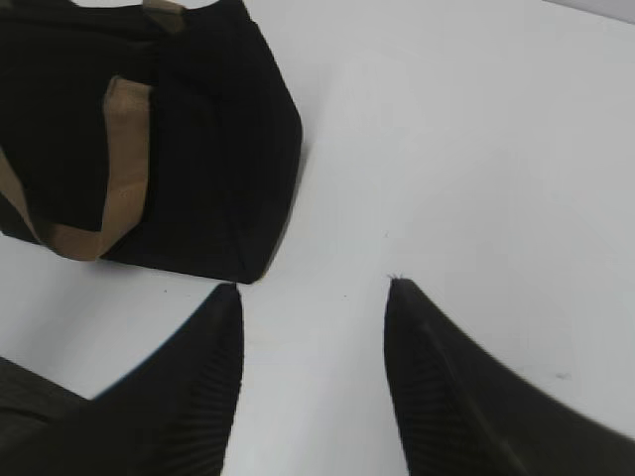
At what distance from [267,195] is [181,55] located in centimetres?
12.9

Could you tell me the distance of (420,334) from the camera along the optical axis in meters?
0.092

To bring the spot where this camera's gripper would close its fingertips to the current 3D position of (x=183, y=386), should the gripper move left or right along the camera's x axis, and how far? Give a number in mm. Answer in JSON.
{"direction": "left", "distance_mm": 20}

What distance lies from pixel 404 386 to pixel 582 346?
1.123 ft

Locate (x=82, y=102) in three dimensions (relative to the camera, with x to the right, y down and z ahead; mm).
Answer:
(-143, -71, 296)

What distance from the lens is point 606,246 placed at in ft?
1.361

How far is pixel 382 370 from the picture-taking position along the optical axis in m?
0.381

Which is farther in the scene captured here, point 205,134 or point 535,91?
point 535,91

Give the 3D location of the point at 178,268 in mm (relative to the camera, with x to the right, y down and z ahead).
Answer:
(-116, 40, 400)

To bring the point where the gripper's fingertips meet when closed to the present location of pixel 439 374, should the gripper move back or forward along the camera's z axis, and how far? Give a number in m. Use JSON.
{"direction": "back", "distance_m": 0.041}

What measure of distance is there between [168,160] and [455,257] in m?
0.248

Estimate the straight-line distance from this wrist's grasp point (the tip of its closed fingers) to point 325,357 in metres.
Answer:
0.279

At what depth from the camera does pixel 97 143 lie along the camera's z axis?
313 mm

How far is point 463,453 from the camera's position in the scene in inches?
2.64

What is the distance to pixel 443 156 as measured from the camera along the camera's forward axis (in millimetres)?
458

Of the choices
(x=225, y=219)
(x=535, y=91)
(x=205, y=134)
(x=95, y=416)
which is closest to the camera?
(x=95, y=416)

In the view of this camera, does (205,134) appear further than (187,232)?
No

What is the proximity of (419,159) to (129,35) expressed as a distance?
0.271 metres

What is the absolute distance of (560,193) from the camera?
43.7 centimetres

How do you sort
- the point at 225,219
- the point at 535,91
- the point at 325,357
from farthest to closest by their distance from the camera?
the point at 535,91
the point at 325,357
the point at 225,219

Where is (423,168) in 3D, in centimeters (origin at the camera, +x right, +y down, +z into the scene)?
(9.6, -4.8, 45.3)

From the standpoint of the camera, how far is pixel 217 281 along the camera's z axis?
16.37 inches

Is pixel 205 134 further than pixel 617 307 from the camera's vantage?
No

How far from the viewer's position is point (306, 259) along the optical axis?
422mm

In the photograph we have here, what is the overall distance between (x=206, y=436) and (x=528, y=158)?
17.15 inches

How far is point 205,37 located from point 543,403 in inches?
10.59

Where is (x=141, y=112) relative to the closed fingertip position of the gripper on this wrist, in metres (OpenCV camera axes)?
(-0.102, -0.087, 0.161)
